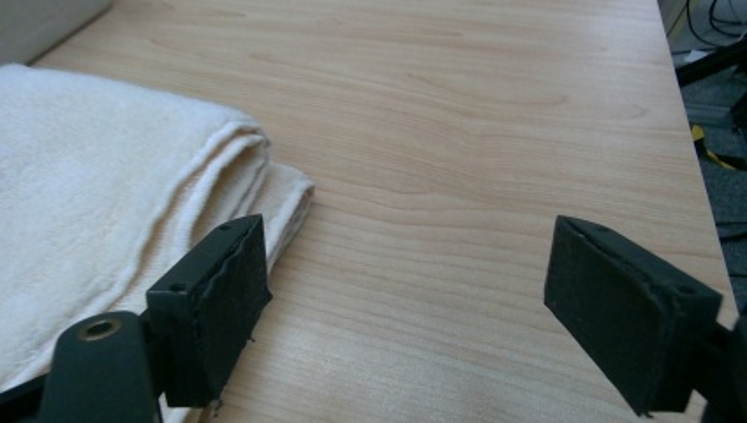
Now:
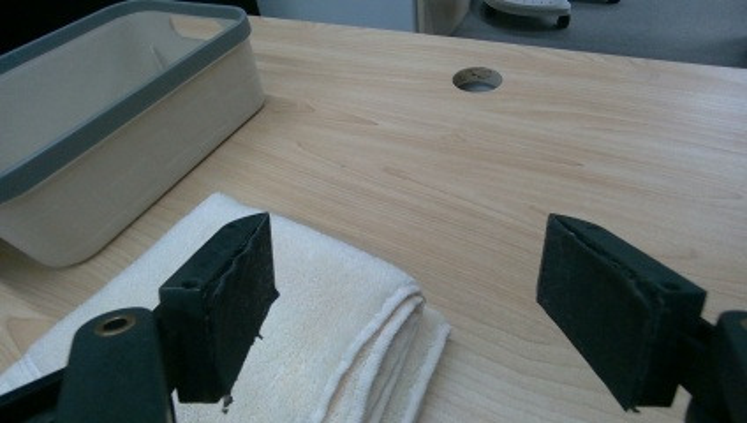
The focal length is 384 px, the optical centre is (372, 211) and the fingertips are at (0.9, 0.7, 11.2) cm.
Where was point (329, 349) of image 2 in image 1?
[144, 199]
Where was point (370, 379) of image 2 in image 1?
[193, 220]
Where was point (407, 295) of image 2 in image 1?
[240, 128]
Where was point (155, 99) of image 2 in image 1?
out of view
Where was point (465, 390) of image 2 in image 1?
[333, 248]
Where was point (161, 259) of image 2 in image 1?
out of view
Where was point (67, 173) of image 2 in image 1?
out of view
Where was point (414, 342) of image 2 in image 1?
[262, 193]
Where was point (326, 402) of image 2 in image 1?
[137, 254]
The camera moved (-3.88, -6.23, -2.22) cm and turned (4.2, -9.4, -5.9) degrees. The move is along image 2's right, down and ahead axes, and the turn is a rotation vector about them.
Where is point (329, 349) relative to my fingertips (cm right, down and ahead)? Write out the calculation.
In image 1: (144, 199)
Lens distortion: small
Without the rotation = (144, 199) rotated by (-4.2, 9.4, 5.9) degrees = (223, 209)
Disparity in y = 209 − 349 = -140 px
Pixels from centre = 209 − 211 = -2 px
Depth = (focal length × move down − pixels from centre × move ahead) / disparity = (384 × (-6.23) − (-2) × (-2.22)) / (-140) = (-2392.32 − 4.44) / (-140) = -2396.76 / (-140) = 17.1 cm
Right of the camera = (x − centre x) × depth / focal length = (329 − 372) × 17.1 / 384 = -1.9 cm
Down from the camera = (y − centre y) × depth / focal length = (349 − 211) × 17.1 / 384 = 6.1 cm
Offset = (right, down, depth) − fingertips = (-1.9, 6.1, 17.1) − (0.9, 0.7, 11.2) = (-2.8, 5.4, 5.9) cm
Between the fingers? no
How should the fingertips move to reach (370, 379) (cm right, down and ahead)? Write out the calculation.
In image 1: (193, 220)
Lens distortion: small
Without the rotation = (193, 220) rotated by (-4.2, 9.4, 5.9) degrees = (263, 233)
Disparity in y = 233 − 379 = -146 px
Pixels from centre = 233 − 211 = 22 px
Depth = (focal length × move down − pixels from centre × move ahead) / disparity = (384 × (-6.23) − 22 × (-2.22)) / (-146) = (-2392.32 − (-48.84)) / (-146) = -2343.48 / (-146) = 16.1 cm
Right of the camera = (x − centre x) × depth / focal length = (370 − 372) × 16.1 / 384 = -0.1 cm
Down from the camera = (y − centre y) × depth / focal length = (379 − 211) × 16.1 / 384 = 7.0 cm
Offset = (right, down, depth) − fingertips = (-0.1, 7.0, 16.1) − (0.9, 0.7, 11.2) = (-1.0, 6.3, 4.9) cm
Between the fingers? no
